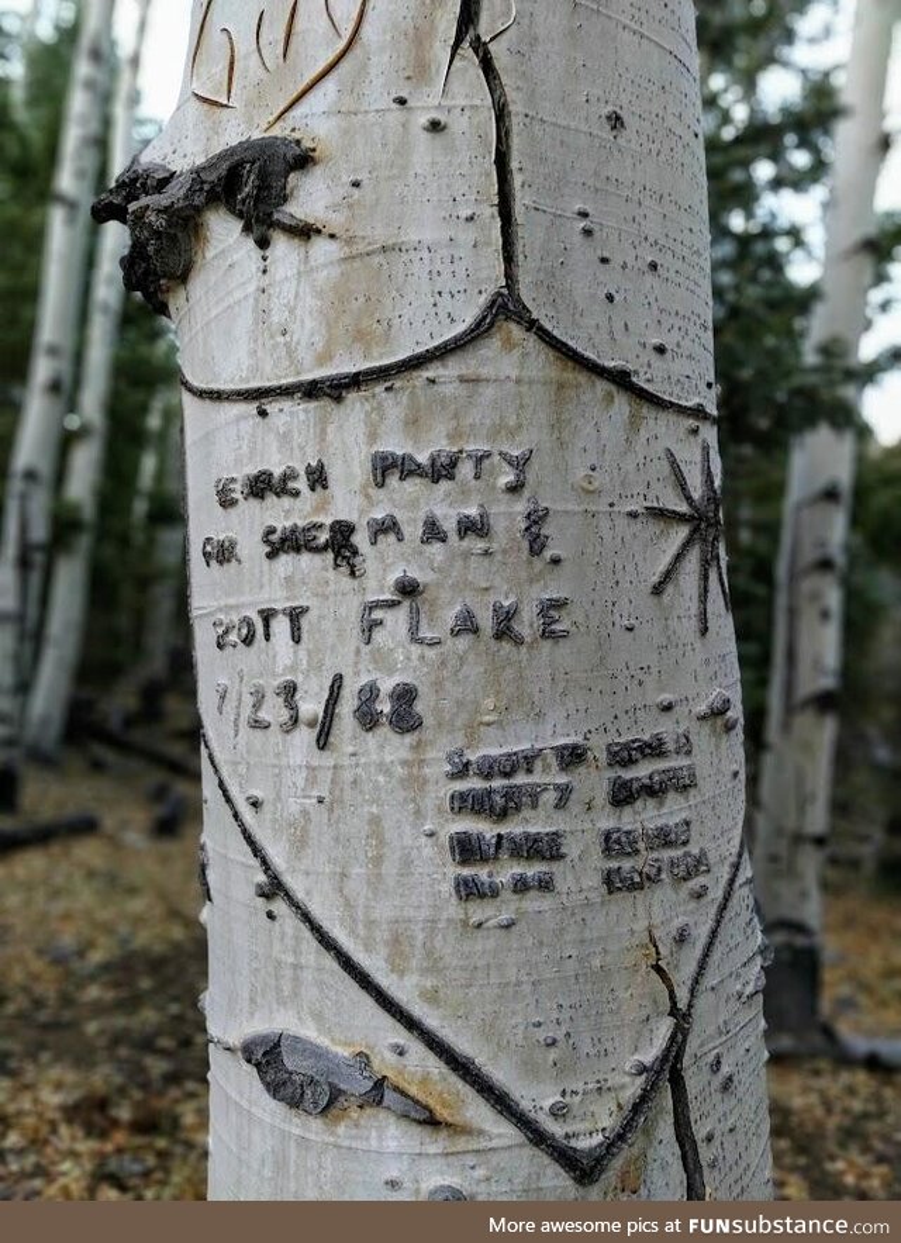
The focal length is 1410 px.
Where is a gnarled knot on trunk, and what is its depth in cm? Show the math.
Pixel: (185, 203)
Endpoints: (123, 259), (311, 158)
Span in the image = sqrt((311 - 123)^2 + (259 - 158)^2) = 213 px
Real span ≈ 12.1 cm
Depth = focal length * real span / span in the image = 1410 * 12.1 / 213 = 80.1 cm
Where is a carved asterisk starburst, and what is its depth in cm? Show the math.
Pixel: (696, 534)
Endpoints: (703, 634), (704, 441)
Span in the image = sqrt((704 - 703)^2 + (634 - 441)^2) = 193 px
Real span ≈ 10.9 cm
Depth = focal length * real span / span in the image = 1410 * 10.9 / 193 = 79.6 cm
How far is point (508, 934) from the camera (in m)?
0.731
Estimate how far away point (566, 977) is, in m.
0.733
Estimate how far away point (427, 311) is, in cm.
74.7
